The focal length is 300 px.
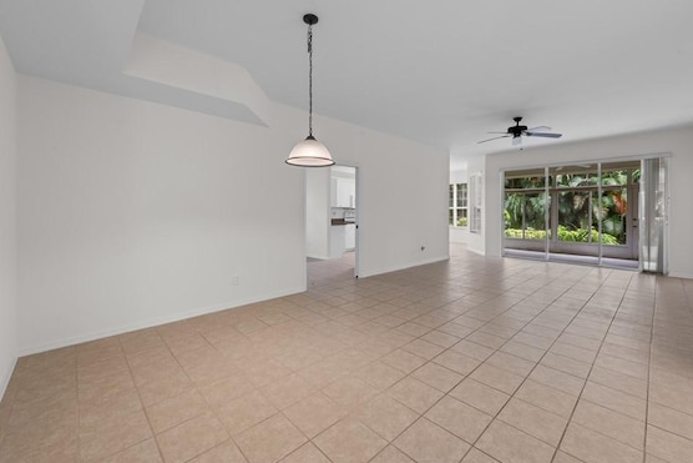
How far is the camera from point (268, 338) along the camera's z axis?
3.04 metres

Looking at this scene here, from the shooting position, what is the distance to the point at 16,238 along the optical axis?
258cm

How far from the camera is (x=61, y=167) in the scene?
2.78m

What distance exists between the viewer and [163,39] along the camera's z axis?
9.05 ft

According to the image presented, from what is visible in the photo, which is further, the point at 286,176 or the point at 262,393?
the point at 286,176

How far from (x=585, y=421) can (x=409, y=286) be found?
10.9ft

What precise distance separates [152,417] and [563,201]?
9991 millimetres

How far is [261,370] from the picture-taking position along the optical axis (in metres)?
2.46

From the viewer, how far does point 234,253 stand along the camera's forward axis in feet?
13.1

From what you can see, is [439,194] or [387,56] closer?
[387,56]

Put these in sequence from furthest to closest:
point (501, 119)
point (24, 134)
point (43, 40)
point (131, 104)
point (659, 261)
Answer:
point (659, 261), point (501, 119), point (131, 104), point (24, 134), point (43, 40)

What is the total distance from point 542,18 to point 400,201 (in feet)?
14.2

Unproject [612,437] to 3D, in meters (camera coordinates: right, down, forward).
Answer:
(1.48, 1.15, 1.77)

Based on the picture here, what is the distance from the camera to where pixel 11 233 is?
246 centimetres

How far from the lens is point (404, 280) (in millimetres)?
5644

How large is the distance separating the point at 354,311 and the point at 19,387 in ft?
9.85

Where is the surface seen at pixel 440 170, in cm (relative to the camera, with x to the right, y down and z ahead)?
(241, -158, 787)

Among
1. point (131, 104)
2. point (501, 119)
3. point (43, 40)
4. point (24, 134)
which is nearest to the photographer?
point (43, 40)

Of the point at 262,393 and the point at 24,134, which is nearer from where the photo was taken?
the point at 262,393

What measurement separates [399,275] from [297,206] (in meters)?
2.62

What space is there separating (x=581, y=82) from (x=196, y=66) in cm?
447

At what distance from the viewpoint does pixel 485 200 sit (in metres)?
8.56

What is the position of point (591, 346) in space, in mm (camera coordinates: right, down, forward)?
(2273, 1064, 2922)
